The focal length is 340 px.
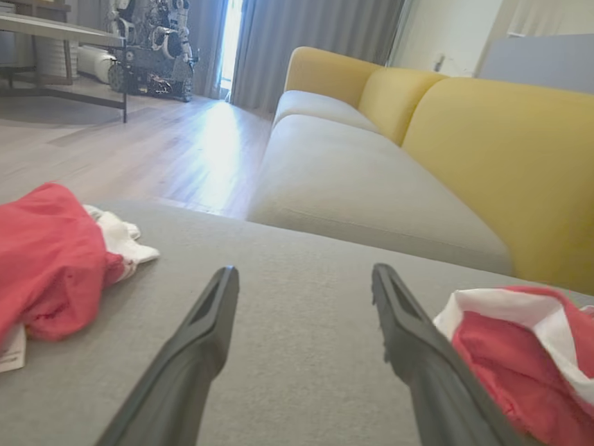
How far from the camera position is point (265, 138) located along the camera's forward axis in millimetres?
2563

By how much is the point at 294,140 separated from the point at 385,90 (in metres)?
1.306

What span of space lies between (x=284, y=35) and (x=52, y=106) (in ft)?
7.176

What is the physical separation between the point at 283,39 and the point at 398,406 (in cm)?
369.2

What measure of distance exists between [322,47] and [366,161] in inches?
115.20

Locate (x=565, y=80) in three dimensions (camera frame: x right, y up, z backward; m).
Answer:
(0.918, 0.488, -1.142)

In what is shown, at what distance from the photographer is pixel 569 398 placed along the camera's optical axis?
0.220 m

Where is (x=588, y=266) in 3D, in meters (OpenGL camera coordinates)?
(0.573, -0.083, -0.635)

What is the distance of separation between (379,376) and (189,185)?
4.409ft

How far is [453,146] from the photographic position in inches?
45.23

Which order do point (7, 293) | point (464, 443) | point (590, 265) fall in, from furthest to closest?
point (590, 265) > point (7, 293) > point (464, 443)

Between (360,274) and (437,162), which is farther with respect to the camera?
(437,162)

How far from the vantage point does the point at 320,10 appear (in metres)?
3.300

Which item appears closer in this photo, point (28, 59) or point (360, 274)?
point (360, 274)

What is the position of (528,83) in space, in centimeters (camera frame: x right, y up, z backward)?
(91.6, 55.3, -133.8)

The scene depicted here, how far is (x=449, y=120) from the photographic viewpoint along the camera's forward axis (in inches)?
48.54

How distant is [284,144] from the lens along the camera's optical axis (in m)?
1.018

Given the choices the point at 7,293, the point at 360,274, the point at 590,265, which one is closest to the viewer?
the point at 7,293

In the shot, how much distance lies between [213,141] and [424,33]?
1.763 meters

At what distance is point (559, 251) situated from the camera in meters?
0.651

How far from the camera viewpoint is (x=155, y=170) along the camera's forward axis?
1.535 meters

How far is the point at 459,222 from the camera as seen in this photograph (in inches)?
28.91

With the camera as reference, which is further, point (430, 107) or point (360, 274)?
point (430, 107)
